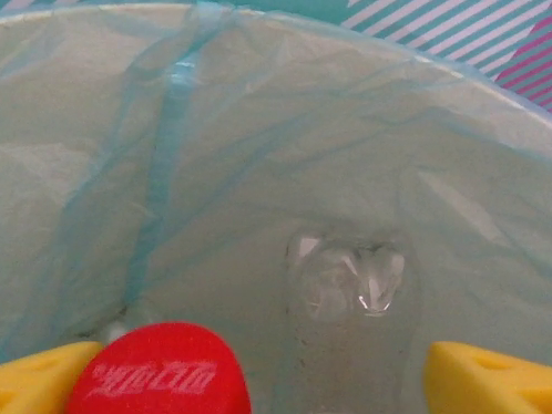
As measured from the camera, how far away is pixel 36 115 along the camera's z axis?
14.1 centimetres

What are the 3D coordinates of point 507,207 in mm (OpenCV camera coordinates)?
(84, 0, 160)

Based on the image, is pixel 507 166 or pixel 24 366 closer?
pixel 24 366

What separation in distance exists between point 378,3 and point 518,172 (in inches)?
3.21

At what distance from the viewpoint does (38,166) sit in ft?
0.491

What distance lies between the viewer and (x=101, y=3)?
0.461ft

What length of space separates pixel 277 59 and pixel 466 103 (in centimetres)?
6.6

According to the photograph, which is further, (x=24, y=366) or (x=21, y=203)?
(x=21, y=203)

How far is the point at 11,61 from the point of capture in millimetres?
129

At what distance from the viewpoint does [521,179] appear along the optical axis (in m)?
0.152

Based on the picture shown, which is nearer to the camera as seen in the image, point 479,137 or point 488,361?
point 488,361

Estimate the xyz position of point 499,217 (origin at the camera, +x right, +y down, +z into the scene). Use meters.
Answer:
(0.083, 0.004, 0.164)

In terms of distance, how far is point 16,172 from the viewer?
146mm

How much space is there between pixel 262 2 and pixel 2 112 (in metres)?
0.097

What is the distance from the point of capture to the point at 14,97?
0.442ft

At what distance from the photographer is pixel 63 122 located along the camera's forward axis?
0.481 ft

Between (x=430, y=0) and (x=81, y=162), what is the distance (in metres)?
0.148
